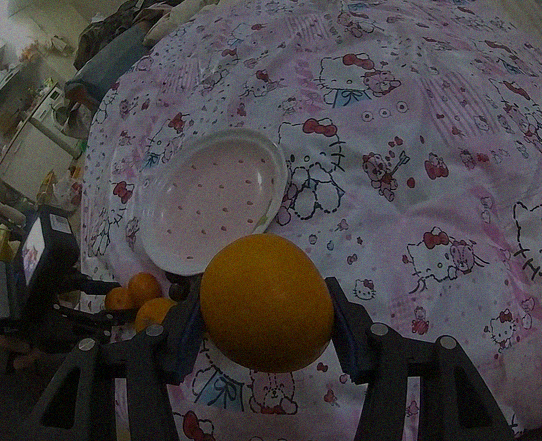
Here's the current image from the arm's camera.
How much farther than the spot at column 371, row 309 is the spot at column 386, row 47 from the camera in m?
By about 0.121m.
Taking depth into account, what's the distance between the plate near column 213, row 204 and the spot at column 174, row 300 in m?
Best guess: 0.125m.
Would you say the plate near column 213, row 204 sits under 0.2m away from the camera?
No
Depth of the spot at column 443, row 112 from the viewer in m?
Estimated at 0.212m.
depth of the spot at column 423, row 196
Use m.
0.208m, roughly.
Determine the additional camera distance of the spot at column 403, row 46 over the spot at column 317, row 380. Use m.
By about 0.108m.
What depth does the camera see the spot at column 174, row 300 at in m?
0.247m, roughly.
